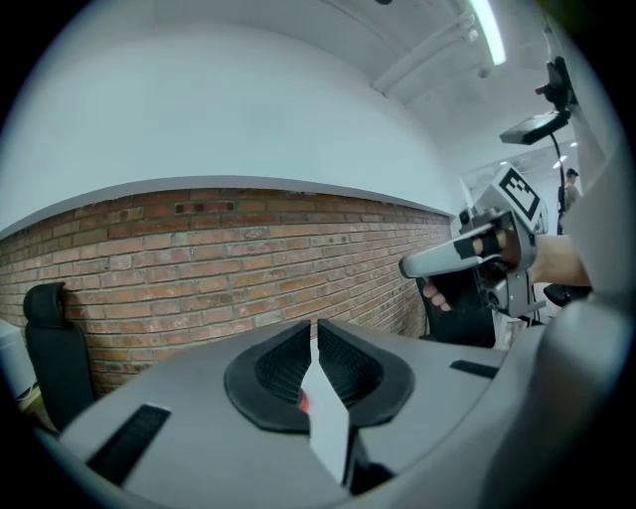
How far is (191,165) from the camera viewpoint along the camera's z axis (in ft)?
1.092

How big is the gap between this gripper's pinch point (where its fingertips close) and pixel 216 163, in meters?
0.528

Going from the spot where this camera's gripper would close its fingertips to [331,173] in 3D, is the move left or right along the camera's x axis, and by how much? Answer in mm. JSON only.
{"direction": "right", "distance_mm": 54}

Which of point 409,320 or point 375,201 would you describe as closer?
point 375,201

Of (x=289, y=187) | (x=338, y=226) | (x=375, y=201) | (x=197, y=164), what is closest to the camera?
(x=197, y=164)

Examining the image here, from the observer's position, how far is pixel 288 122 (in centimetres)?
51.1

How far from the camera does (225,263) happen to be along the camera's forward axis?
49.3 centimetres

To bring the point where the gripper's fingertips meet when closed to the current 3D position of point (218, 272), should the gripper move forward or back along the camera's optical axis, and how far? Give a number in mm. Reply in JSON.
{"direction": "forward", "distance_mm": 368}

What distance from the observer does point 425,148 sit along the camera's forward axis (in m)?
1.528

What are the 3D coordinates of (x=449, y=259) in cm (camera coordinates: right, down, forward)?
(12.4, 0.8, 11.3)

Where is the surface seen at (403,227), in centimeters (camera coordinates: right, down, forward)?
(72.1, -20.5, 113.5)

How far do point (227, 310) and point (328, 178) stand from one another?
0.653 m

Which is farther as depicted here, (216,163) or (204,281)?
(204,281)

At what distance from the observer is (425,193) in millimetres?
1202

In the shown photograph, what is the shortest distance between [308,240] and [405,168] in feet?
3.425

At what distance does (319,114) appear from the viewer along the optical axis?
1.982 feet

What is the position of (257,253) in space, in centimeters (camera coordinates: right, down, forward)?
(-23.0, 0.5, 55.9)

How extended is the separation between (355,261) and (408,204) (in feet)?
2.375

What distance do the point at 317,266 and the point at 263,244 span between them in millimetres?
261

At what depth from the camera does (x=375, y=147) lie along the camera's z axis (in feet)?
2.685

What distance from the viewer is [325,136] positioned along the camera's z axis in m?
0.607

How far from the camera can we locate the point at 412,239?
1.206 m

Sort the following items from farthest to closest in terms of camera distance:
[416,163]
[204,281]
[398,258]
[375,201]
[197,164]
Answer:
[416,163], [398,258], [375,201], [204,281], [197,164]

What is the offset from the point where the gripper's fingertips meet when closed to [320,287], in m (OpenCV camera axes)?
(0.008, 0.115, 0.574)

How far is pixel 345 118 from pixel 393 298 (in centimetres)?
121.2

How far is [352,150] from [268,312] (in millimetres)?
874

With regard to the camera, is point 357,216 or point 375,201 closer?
point 357,216
